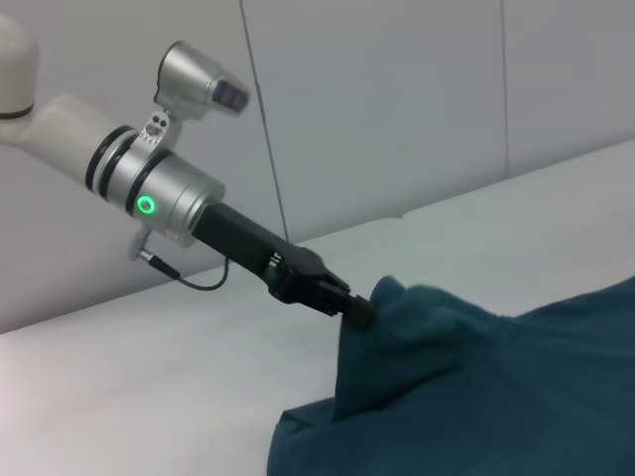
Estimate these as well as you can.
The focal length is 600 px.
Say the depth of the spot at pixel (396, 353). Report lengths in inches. 19 in
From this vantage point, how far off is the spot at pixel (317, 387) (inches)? 21 in
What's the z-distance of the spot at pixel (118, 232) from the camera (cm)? 76 cm
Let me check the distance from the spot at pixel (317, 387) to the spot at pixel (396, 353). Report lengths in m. 0.09 m
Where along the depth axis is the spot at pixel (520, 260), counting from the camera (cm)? 69 cm
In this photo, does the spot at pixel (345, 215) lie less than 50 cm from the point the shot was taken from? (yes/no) No
